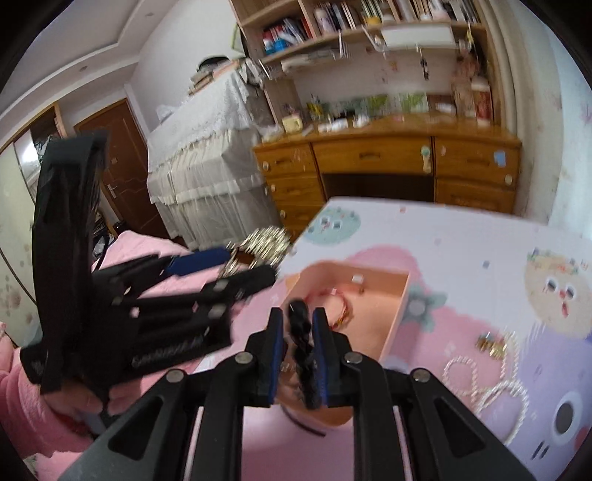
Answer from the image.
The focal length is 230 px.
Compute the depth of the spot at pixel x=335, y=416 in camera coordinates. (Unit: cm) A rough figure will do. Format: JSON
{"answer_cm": 18}

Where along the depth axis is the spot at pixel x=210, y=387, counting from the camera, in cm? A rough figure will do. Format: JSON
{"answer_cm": 6}

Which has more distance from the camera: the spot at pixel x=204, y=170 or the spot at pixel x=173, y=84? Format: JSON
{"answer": "spot at pixel x=173, y=84"}

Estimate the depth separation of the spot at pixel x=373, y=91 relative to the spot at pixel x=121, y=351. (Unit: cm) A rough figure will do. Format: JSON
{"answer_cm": 91}

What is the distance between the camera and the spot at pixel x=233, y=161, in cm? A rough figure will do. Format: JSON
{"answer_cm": 110}

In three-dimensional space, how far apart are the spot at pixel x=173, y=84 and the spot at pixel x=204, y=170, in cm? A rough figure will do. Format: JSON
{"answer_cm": 138}

